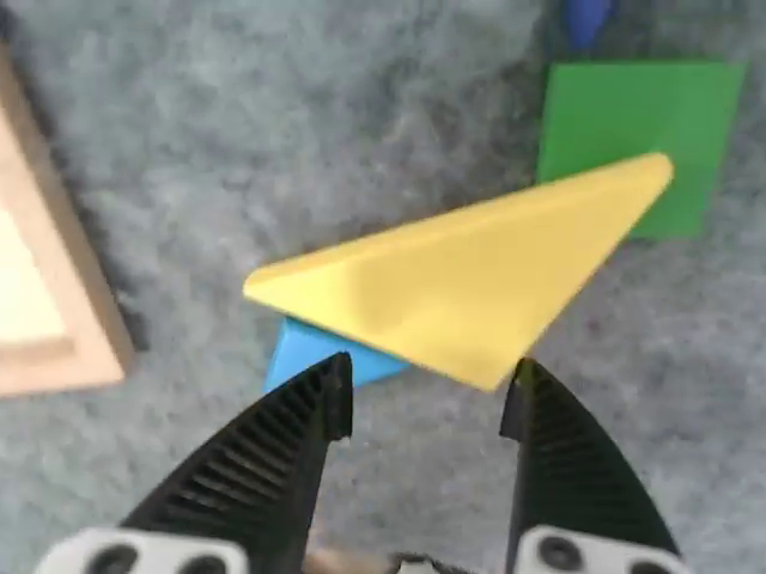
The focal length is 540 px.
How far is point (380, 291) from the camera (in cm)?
12.4
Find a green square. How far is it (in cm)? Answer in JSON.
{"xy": [642, 130], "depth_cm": 10.8}
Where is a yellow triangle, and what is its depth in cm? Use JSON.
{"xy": [468, 281], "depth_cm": 12.0}
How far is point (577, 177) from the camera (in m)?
0.11
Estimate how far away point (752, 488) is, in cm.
16.6
